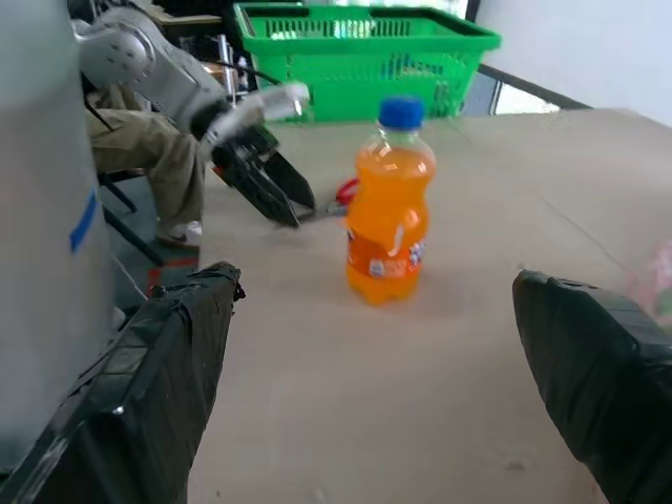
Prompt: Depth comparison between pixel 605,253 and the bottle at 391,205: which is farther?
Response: pixel 605,253

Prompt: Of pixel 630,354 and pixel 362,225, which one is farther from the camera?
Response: pixel 362,225

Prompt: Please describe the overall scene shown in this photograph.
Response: A pale tabletop is viewed from between two dark gripper fingers, with a bottle of orange drink standing near the middle. Behind it are a green plastic basket, a red-handled tool and another robotic arm with a black gripper. A seated person's leg is partly visible on the left.

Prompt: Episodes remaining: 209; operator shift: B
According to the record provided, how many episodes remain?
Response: 209 episodes

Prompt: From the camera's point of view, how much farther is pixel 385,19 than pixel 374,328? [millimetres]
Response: 505 millimeters

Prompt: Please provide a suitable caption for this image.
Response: A robot gripper faces a bottle of orange drink on a tabletop.

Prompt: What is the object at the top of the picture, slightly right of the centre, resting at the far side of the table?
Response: It is a green plastic basket.

